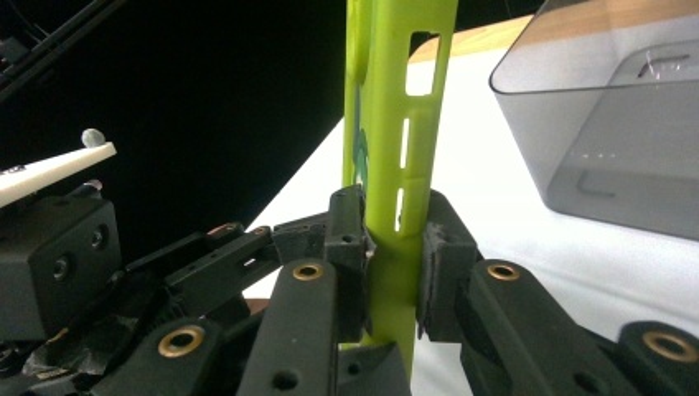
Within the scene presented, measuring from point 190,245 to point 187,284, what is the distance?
28mm

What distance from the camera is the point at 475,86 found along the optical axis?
37.0cm

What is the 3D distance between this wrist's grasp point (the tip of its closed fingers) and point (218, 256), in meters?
0.075

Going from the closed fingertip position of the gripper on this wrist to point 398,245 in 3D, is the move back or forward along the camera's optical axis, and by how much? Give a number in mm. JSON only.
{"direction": "back", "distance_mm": 28}

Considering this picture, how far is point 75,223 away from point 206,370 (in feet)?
0.346

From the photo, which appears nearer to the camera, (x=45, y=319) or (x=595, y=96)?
(x=45, y=319)

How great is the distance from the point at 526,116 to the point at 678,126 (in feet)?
0.188

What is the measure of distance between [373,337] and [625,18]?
0.312 m

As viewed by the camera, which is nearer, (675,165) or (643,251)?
(675,165)

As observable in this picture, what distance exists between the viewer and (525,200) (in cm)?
24.7

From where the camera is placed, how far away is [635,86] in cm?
13.3

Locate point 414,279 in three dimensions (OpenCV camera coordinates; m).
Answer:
(0.016, 0.020, 0.087)

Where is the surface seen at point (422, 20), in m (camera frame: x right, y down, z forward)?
(0.015, -0.035, 0.071)

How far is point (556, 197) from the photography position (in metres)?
0.214

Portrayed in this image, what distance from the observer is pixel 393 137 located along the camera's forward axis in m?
0.077

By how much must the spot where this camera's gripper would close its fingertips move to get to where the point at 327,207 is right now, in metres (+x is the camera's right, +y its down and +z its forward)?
(-0.032, 0.004, 0.274)

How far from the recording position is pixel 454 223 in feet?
0.278

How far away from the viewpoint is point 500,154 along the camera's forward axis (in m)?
0.289

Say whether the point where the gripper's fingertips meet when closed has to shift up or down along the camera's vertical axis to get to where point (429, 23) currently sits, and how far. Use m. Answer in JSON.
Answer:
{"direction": "up", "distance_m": 0.041}

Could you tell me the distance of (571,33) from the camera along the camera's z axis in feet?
0.740

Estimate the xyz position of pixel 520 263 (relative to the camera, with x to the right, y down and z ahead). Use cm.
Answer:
(10.6, 4.1, 22.0)

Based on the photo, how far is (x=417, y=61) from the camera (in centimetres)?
48.5

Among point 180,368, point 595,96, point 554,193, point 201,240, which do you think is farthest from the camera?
point 554,193

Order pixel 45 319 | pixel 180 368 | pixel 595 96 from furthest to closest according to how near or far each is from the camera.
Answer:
pixel 595 96
pixel 45 319
pixel 180 368

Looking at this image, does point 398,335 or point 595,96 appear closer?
point 398,335

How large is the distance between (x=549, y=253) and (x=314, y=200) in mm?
255

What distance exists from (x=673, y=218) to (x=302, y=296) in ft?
0.641
